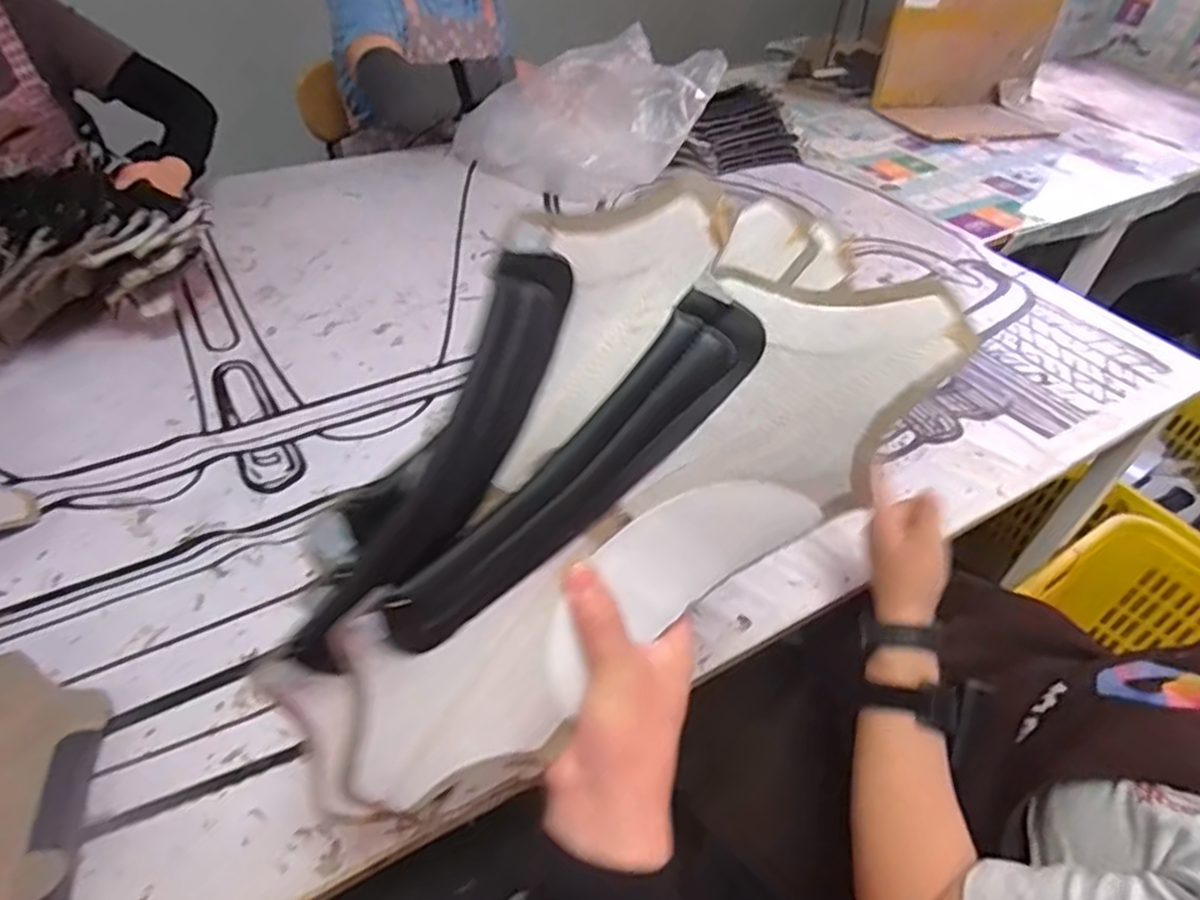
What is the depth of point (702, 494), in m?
0.33
